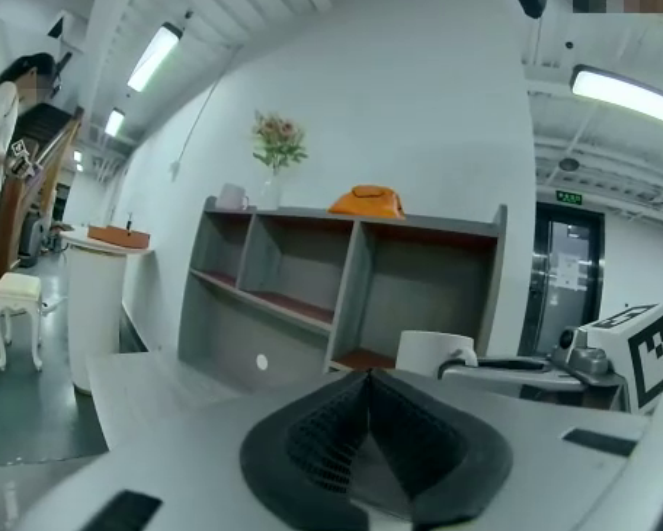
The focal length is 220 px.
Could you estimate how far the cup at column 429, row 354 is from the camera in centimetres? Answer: Depth: 18.0 cm.
